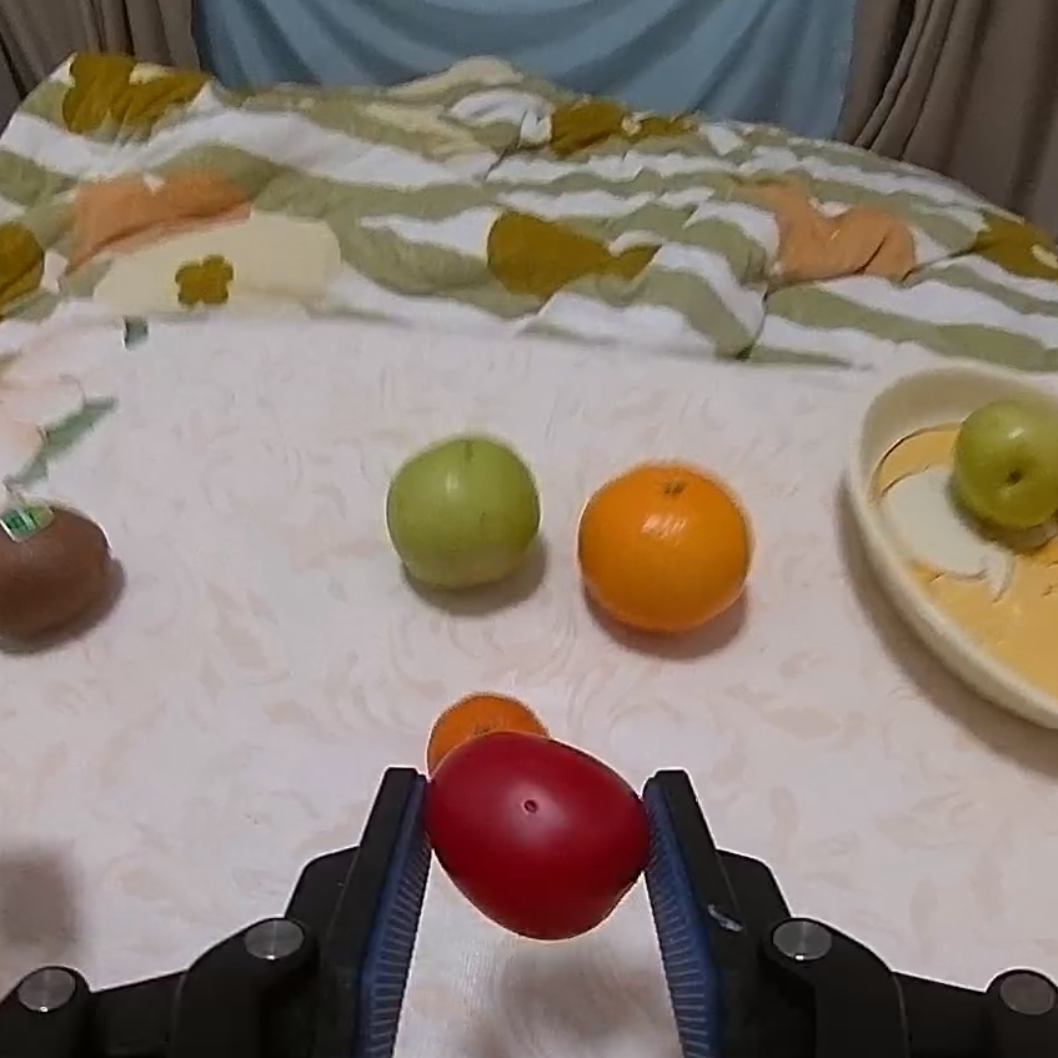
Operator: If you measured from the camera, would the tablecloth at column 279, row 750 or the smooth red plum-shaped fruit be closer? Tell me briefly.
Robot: The smooth red plum-shaped fruit.
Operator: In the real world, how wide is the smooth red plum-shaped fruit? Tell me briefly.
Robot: About 34 millimeters.
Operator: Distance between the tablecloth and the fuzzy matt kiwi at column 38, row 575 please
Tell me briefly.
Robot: About 114 millimeters.
